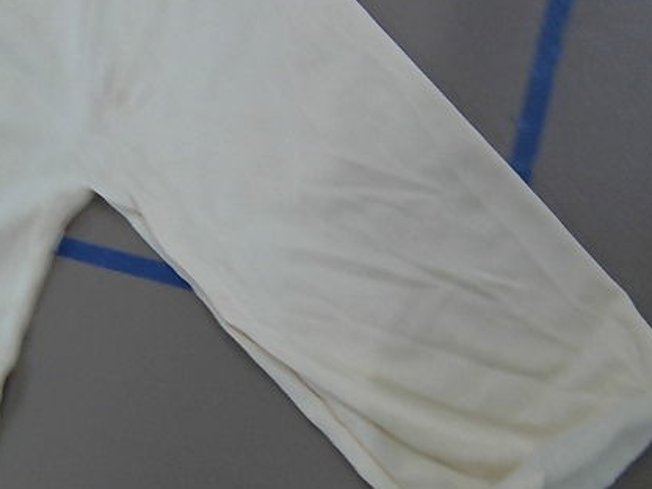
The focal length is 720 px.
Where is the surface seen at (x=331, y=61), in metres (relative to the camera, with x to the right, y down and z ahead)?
(0.002, -0.080, 0.325)

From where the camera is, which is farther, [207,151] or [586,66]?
[207,151]

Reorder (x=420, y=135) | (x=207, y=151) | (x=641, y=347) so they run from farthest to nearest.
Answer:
1. (x=207, y=151)
2. (x=420, y=135)
3. (x=641, y=347)

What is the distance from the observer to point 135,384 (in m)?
0.339

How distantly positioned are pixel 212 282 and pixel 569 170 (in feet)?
0.528

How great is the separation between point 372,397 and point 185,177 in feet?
0.439

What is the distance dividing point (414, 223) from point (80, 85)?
0.178 m

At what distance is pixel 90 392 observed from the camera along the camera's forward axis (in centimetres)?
34.6

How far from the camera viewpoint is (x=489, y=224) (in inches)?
11.64

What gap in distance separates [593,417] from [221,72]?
0.220 meters

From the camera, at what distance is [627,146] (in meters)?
0.283

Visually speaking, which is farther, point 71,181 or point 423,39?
point 71,181

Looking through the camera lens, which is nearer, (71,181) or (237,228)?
(237,228)

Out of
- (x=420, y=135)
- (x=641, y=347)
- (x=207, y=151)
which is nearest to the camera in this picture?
(x=641, y=347)

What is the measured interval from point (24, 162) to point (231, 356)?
0.488 feet

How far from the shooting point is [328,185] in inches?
12.60

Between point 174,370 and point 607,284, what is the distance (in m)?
0.191

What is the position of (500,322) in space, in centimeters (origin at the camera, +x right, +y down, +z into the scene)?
(7.0, 3.1, 29.0)

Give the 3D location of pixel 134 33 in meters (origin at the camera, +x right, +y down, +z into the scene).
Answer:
(-0.092, -0.100, 0.352)

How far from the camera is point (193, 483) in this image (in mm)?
324

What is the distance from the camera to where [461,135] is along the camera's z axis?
0.997 ft

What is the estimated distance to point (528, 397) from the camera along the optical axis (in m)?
0.283

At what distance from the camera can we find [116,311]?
1.135 feet
